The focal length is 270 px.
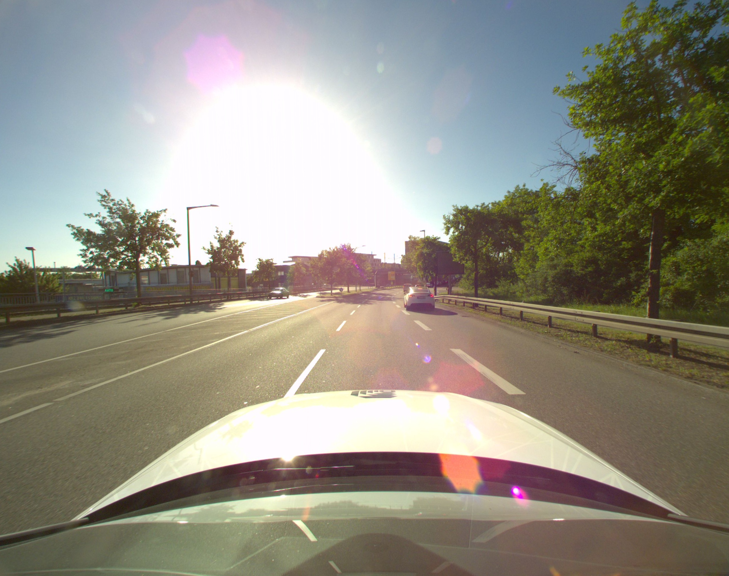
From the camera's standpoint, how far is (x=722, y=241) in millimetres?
10455

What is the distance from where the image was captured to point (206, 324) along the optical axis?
11932 millimetres

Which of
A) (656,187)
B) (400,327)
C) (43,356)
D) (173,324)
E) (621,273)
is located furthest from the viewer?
(621,273)

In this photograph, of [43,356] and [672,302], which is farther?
[672,302]

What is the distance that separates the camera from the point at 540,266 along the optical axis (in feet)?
75.2

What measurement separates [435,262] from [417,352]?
22.3m

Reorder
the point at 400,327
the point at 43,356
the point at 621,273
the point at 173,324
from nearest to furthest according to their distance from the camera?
1. the point at 43,356
2. the point at 400,327
3. the point at 173,324
4. the point at 621,273

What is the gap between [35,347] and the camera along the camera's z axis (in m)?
7.38

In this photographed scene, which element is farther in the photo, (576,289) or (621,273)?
(576,289)

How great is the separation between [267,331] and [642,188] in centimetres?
1085

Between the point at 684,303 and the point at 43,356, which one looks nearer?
the point at 43,356

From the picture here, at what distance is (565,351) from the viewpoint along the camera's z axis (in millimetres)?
6596

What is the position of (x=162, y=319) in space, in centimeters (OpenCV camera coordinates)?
(-1049, 165, 1382)

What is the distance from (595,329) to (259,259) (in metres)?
42.9

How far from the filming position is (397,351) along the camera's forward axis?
6.71 m

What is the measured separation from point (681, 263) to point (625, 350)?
896 cm

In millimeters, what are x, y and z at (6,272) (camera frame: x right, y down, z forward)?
(-39074, -1427, 29379)

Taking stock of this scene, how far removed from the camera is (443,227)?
1836 centimetres

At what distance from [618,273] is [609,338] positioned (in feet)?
33.8

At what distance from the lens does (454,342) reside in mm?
7715

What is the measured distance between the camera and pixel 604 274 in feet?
49.5

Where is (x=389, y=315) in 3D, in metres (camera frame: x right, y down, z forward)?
(1.12, 1.62, 15.14)

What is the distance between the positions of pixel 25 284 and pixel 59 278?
3597 millimetres
